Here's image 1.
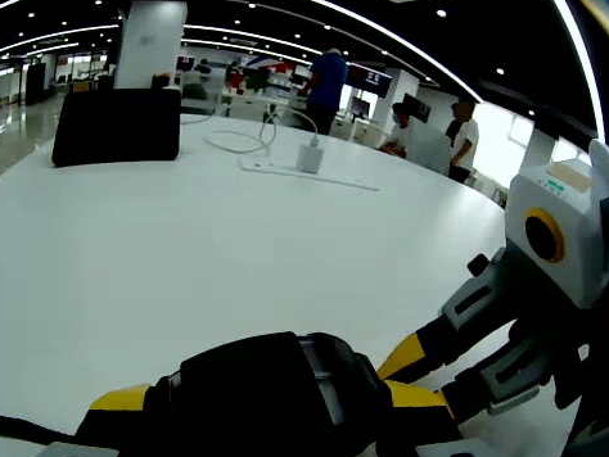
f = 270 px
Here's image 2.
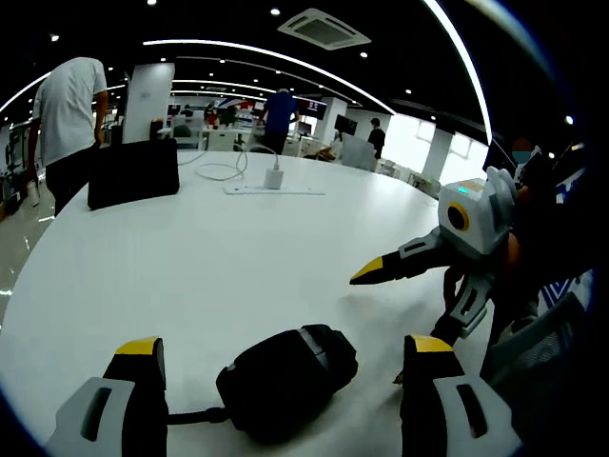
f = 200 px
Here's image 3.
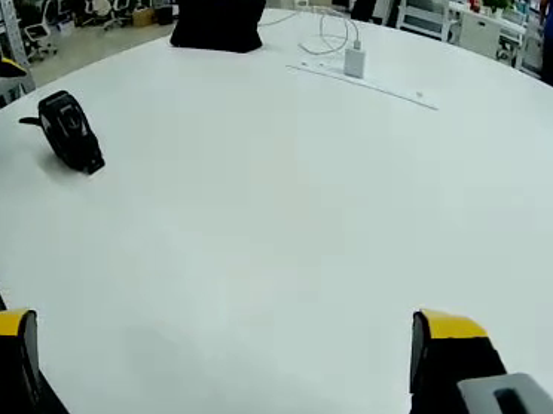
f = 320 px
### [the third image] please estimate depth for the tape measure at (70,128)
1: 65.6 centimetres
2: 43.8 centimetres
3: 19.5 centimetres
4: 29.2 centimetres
4

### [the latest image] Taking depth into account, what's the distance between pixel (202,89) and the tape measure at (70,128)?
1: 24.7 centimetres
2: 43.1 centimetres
1

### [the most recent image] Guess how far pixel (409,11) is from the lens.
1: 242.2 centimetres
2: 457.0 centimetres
1

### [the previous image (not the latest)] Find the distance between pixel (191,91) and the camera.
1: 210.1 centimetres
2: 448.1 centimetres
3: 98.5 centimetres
2

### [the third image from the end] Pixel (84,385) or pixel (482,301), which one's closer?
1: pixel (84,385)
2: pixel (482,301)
1

